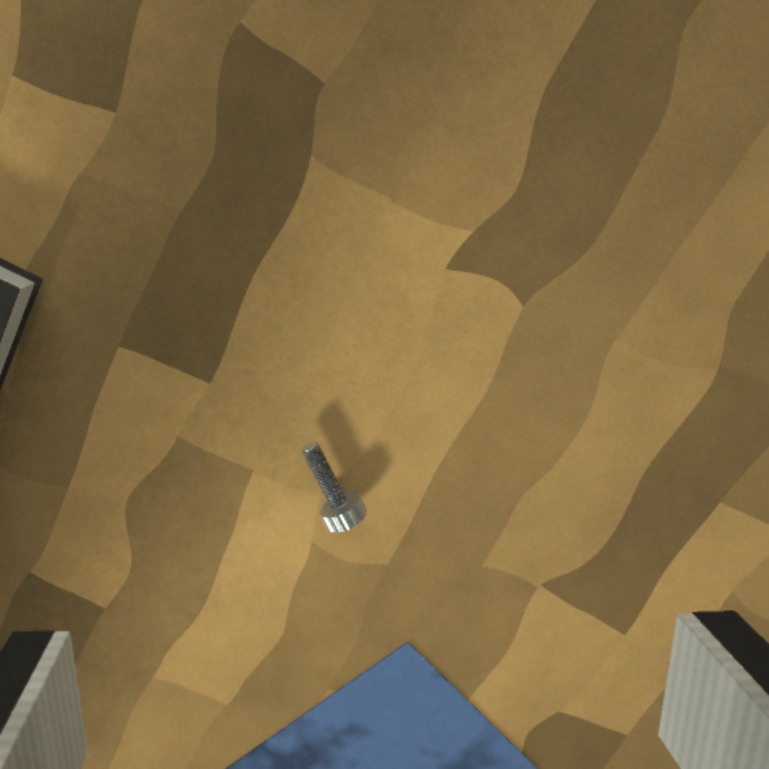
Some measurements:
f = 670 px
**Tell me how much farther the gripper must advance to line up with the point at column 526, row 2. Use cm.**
Estimated 11.0 centimetres.

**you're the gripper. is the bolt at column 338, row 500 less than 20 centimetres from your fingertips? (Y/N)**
Y

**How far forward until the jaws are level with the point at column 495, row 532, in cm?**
11.4 centimetres more.

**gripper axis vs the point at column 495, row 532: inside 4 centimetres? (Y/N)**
N

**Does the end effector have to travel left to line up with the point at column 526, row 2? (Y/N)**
N

